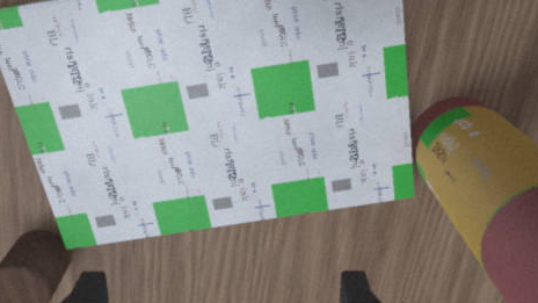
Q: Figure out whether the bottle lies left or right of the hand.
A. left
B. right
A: B
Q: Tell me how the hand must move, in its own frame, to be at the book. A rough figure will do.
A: 15 millimeters left, then 7 millimeters up, then 140 millimeters forward.
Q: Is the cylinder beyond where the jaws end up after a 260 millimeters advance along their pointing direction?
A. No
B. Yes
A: A
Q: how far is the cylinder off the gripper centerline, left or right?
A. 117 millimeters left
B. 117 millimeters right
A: A
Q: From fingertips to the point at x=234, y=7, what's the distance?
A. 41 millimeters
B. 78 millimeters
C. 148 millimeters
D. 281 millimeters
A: C
